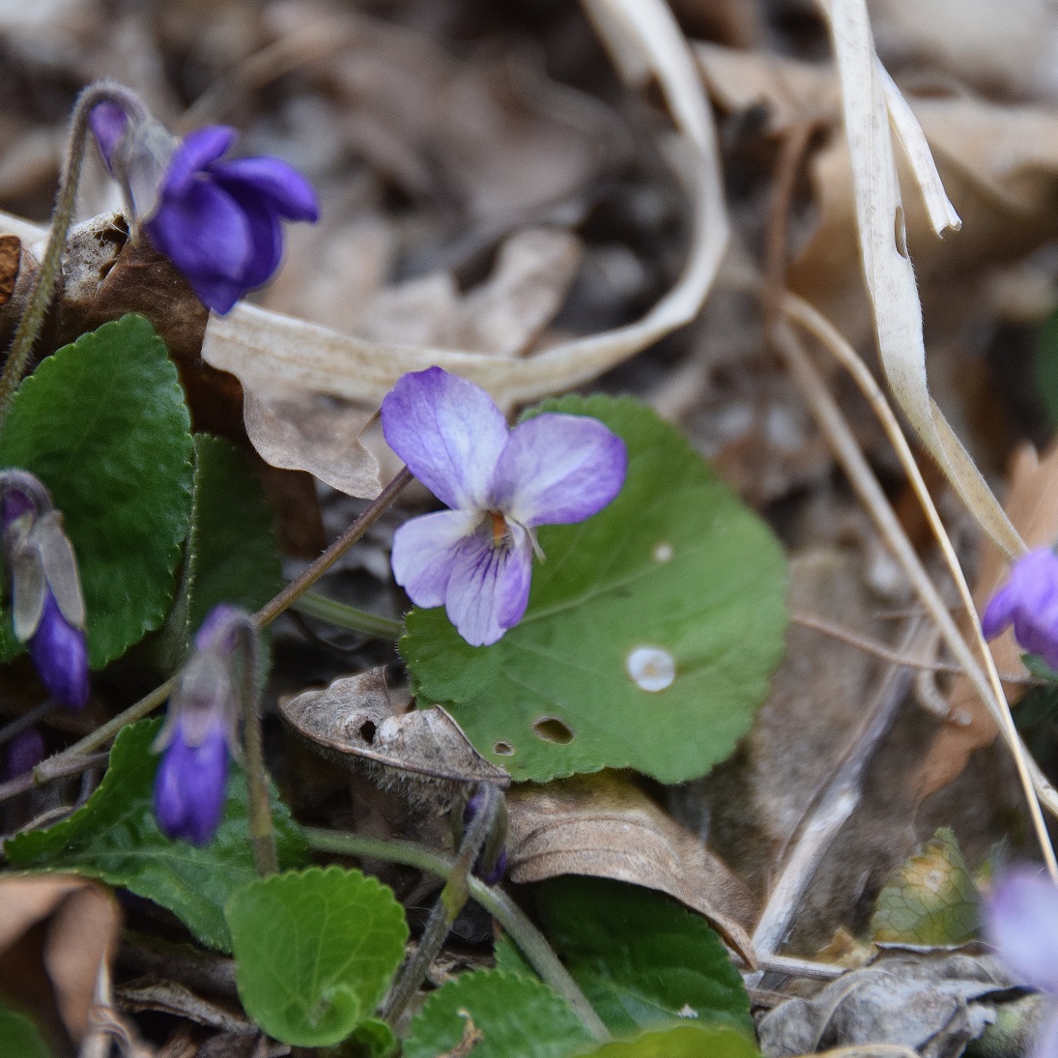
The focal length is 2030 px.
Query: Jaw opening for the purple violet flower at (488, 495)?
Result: 1.9cm.
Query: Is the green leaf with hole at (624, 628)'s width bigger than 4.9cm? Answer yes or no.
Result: No.
